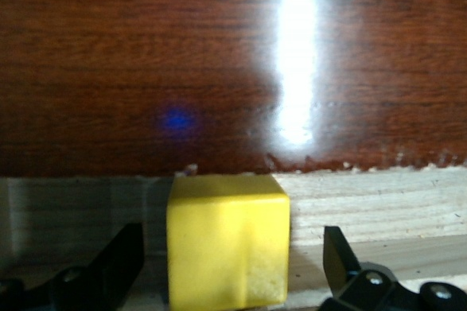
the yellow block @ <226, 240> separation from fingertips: 4.0 cm.
